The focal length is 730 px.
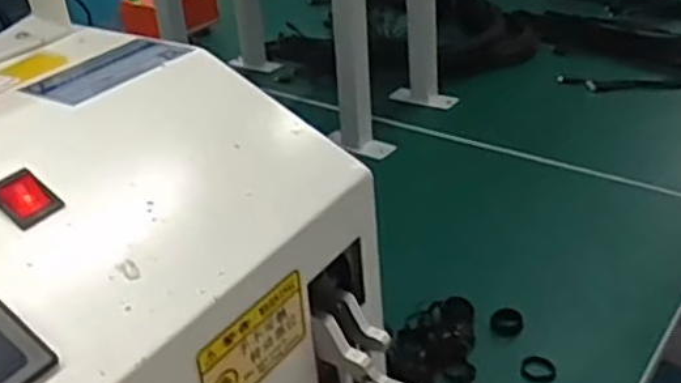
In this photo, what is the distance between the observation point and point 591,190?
85.4 centimetres

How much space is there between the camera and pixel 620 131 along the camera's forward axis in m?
0.989

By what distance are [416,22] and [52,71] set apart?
611 mm

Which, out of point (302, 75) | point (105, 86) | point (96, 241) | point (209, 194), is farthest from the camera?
point (302, 75)

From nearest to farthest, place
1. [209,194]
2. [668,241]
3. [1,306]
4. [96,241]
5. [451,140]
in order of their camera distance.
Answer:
[1,306] → [96,241] → [209,194] → [668,241] → [451,140]

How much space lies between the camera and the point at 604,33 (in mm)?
1214

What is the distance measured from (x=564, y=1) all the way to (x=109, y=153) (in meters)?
1.155

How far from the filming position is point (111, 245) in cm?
35.8

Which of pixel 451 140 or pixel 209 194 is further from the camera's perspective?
pixel 451 140

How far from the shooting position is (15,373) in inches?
11.72

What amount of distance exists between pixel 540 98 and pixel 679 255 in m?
0.348

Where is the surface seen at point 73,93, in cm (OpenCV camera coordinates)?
(-16.0, -5.9, 43.0)

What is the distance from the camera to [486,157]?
945 mm

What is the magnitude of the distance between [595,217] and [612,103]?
208mm

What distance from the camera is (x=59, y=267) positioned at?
0.341 m

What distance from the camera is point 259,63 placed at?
119.3cm

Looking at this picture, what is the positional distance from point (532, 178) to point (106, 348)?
0.684m

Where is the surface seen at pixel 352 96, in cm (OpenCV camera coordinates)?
(1.4, -11.8, 89.6)

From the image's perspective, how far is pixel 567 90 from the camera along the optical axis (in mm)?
1040

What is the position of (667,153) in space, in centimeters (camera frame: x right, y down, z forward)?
(42.4, -5.0, 95.9)

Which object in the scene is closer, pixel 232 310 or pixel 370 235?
pixel 232 310

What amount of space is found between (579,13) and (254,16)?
576mm

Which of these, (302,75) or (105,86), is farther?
(302,75)
